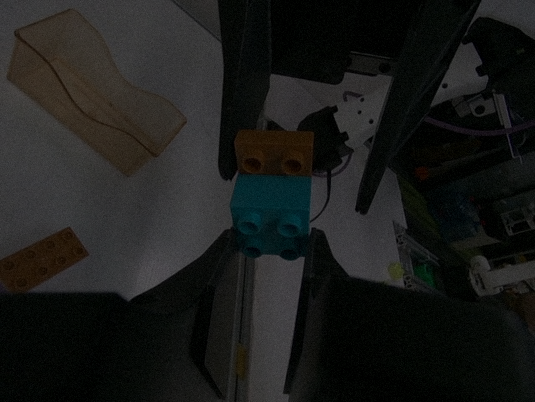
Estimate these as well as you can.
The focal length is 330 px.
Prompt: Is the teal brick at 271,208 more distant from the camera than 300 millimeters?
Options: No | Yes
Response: No

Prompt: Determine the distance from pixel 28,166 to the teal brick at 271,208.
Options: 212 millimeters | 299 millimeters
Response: 299 millimeters

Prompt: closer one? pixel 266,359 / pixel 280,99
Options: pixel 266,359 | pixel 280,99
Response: pixel 266,359

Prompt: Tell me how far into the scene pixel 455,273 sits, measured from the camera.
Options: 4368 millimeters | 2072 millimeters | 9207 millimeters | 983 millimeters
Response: 983 millimeters

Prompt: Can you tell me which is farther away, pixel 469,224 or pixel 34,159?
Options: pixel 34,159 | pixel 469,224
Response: pixel 469,224

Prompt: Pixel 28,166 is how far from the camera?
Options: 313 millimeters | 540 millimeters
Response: 313 millimeters

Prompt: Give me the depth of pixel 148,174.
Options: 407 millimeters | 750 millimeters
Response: 407 millimeters

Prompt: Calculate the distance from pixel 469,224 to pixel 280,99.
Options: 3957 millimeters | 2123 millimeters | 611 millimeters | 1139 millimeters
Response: 3957 millimeters

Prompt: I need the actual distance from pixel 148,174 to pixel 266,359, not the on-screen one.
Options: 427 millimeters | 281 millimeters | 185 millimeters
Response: 281 millimeters

